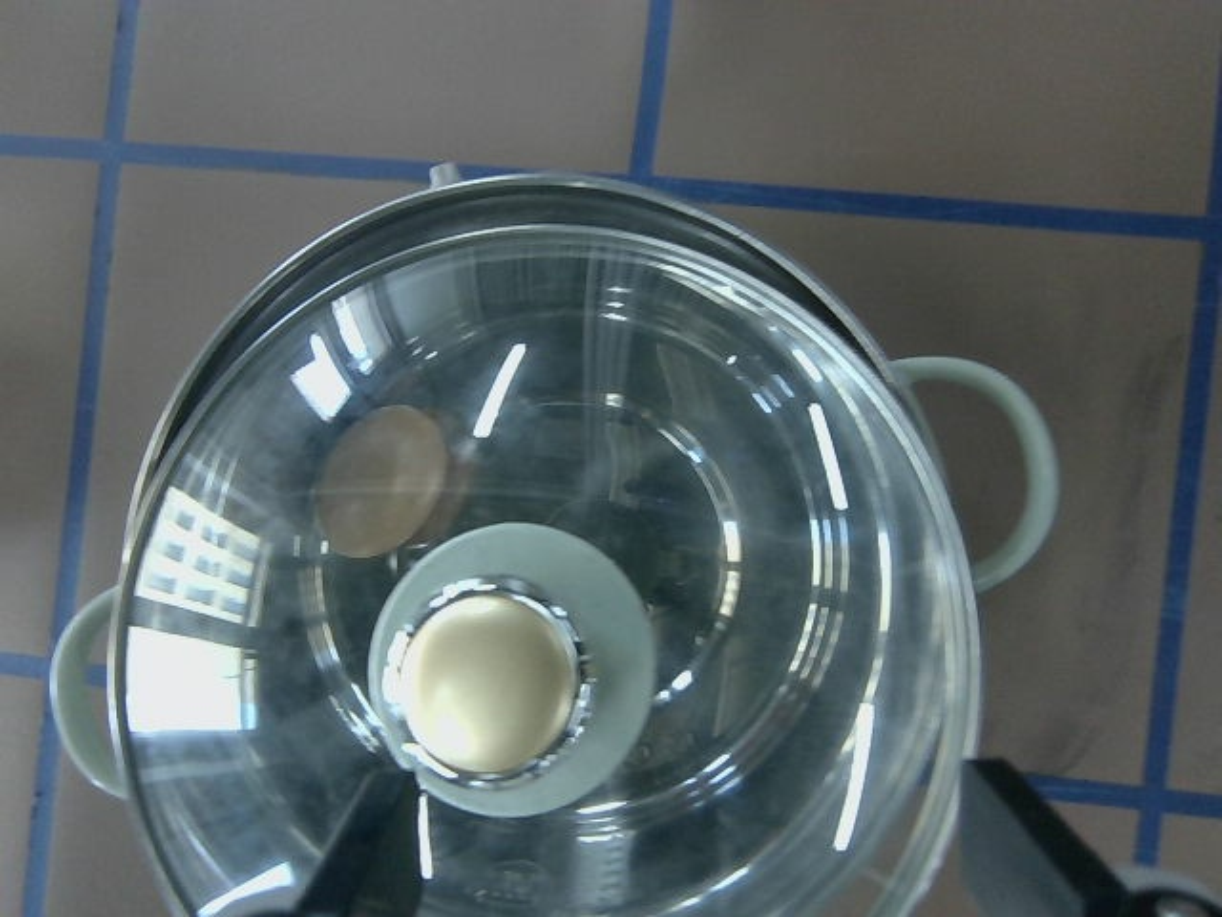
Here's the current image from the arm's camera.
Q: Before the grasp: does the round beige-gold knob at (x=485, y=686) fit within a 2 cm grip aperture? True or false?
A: False.
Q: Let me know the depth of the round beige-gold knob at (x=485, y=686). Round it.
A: Approximately 20 cm.
